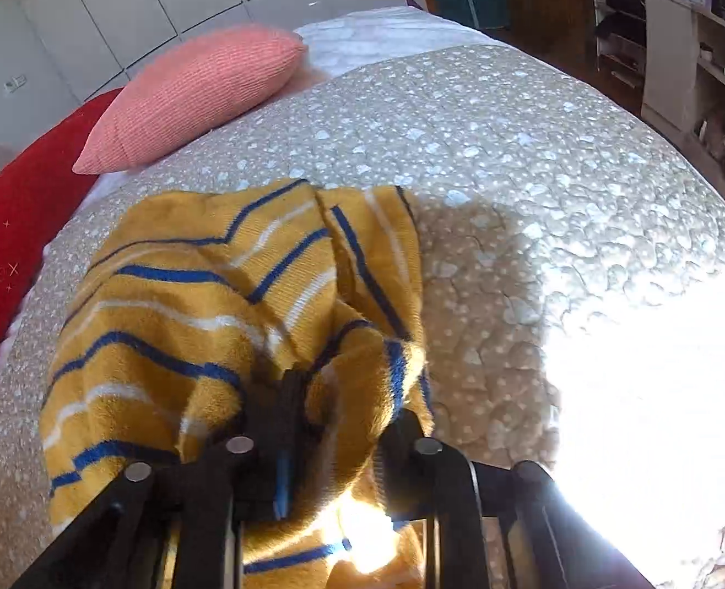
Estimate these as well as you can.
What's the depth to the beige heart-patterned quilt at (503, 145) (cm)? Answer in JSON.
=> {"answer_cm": 23.9}
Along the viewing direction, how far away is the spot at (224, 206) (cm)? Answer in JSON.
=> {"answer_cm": 20.6}
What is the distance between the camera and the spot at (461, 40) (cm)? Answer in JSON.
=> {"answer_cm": 45.1}
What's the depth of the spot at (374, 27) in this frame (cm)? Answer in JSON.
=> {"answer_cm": 62.4}
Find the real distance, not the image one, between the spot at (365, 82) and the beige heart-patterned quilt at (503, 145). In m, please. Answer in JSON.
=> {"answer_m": 0.245}
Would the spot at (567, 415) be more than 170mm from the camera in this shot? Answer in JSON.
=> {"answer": false}
